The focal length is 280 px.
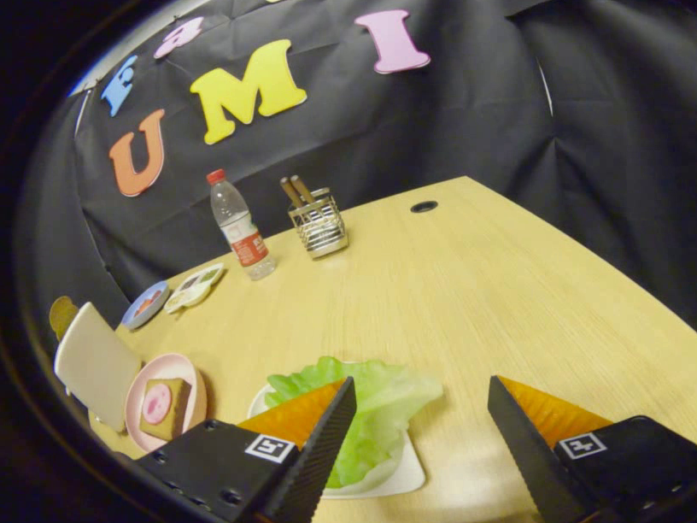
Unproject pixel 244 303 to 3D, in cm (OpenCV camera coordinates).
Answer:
(-18.1, 7.9, 43.9)

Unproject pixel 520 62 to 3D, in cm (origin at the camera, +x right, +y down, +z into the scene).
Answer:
(44.8, -71.5, 49.1)

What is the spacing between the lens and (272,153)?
75.7 cm

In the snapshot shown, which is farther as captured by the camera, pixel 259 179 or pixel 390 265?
pixel 259 179

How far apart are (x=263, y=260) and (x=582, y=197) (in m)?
0.86

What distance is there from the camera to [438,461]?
4.73 inches

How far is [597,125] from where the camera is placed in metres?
0.38

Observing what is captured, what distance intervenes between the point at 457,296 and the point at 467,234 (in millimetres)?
153

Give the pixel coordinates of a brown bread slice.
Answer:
(166,404)

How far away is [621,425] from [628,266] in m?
0.75

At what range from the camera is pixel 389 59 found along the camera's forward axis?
0.59m

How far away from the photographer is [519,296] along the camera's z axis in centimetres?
22.0

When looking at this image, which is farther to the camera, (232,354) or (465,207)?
(465,207)

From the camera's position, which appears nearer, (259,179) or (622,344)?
(622,344)

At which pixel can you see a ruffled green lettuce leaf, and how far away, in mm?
[379, 413], 154 mm

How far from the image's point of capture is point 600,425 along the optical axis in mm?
52

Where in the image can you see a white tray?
[401,477]

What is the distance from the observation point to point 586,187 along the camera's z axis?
0.53 meters

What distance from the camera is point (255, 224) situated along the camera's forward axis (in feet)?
2.81

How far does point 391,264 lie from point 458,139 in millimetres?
602

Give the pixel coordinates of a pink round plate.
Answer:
[170, 370]
